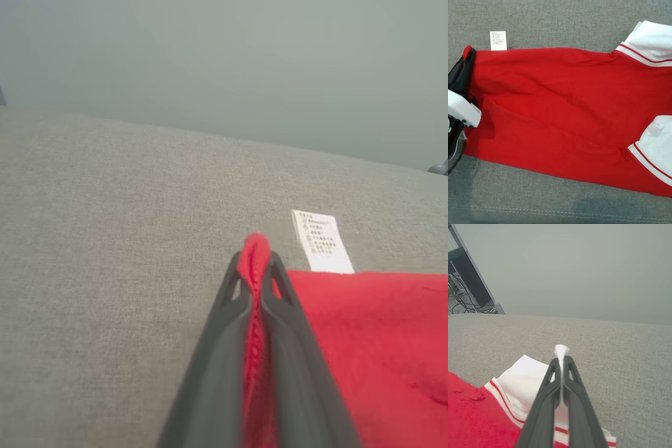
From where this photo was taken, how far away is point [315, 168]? That's 31.0 centimeters.
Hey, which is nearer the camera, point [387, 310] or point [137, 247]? Going with point [387, 310].
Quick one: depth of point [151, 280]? Its depth is about 17.3 centimeters.
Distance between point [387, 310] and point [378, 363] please I'd say 3.1 centimeters.
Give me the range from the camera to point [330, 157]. Point [330, 157] sits about 34.8 centimeters away.
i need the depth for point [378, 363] It's 14.5 centimeters away.
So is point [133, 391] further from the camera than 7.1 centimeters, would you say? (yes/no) Yes
